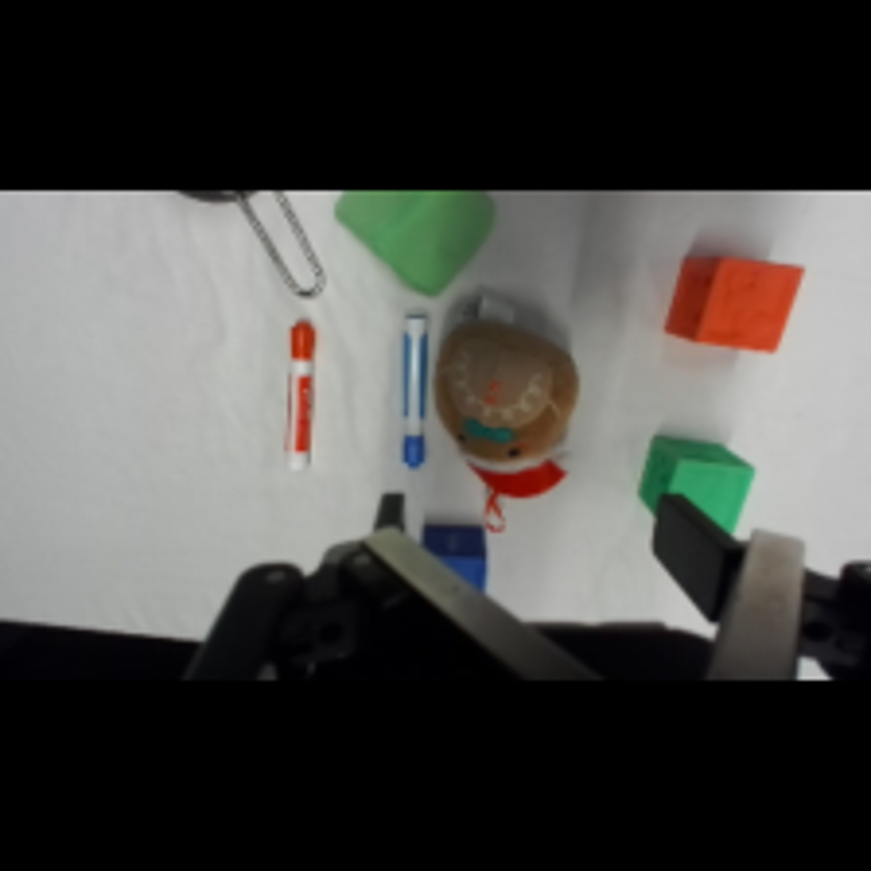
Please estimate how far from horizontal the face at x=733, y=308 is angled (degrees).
2

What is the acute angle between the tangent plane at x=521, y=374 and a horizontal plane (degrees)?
21

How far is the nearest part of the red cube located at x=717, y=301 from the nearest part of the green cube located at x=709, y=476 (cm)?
7.5

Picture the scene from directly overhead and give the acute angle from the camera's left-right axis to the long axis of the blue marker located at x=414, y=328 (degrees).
89

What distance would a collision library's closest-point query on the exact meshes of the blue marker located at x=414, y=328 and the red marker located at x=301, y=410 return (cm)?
7.2

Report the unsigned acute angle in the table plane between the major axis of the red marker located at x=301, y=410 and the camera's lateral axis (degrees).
81

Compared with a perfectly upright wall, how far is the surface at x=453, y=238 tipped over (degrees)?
48

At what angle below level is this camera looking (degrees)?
73

